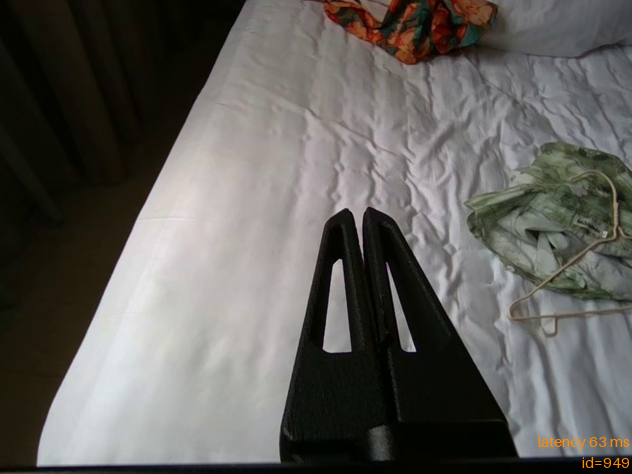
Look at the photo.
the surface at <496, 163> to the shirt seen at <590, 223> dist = 20.1 cm
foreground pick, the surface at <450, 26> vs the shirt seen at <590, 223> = The shirt seen at <590, 223>
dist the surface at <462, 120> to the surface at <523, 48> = 33.1 cm
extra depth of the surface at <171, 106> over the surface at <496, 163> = 87.3 cm
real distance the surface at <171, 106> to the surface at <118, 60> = 34.6 cm
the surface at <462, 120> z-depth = 85.0 cm
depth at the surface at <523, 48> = 100.4 cm
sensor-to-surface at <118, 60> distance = 130.8 cm
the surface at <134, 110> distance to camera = 147.6 cm
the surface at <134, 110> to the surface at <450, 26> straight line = 106.9 cm
